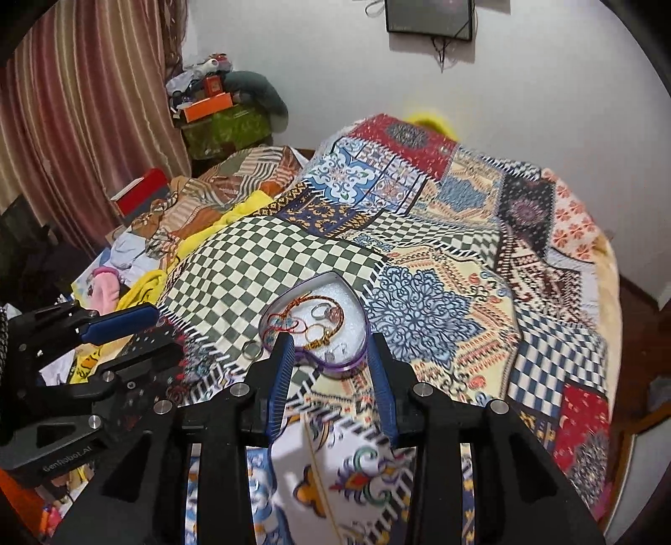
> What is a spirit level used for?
A spirit level is used to check whether a surface is perfectly horizontal or vertical.
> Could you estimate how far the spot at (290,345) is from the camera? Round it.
0.11 m.
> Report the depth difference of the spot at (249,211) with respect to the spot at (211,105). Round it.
-0.54 m.
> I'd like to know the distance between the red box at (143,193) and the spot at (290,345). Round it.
1.21 m.
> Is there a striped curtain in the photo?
Yes, a striped curtain hangs on the left side.
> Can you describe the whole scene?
A gripper with blue-tipped black jaws reaches toward a heart-shaped container holding bracelets and rings. The container sits on a brightly patterned patchwork cloth, with clothes piled to the left. Behind are a striped curtain, a stack of assorted items and a plain pale wall.
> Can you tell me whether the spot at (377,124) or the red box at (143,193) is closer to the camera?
The spot at (377,124).
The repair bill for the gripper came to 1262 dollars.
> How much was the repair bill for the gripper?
1262 dollars
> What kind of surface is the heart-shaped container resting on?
It is resting on a colorful patchwork-patterned cloth.
